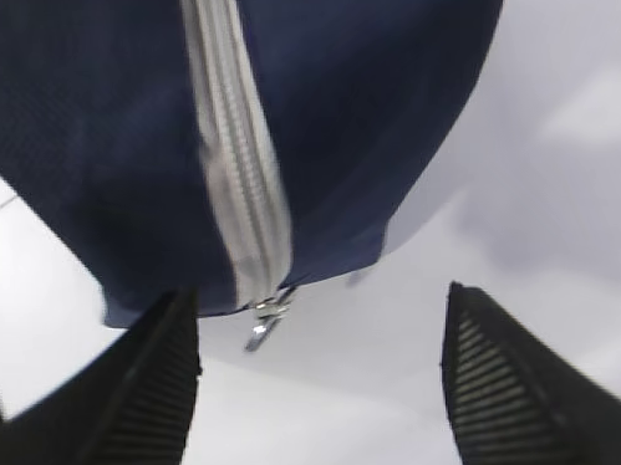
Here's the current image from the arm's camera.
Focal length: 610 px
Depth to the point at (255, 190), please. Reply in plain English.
Measured from the camera, the point at (255, 190) is 132 millimetres away.
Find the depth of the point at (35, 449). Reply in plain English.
The distance between the lens and the point at (35, 449) is 70 millimetres.
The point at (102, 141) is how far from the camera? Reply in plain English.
The depth of the point at (102, 141) is 123 millimetres.
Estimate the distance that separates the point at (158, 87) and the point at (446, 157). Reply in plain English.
Between the point at (158, 87) and the point at (446, 157), the distance is 216 millimetres.
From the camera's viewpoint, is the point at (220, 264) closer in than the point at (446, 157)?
yes
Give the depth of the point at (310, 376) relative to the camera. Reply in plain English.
Looking through the camera, the point at (310, 376) is about 292 millimetres away.
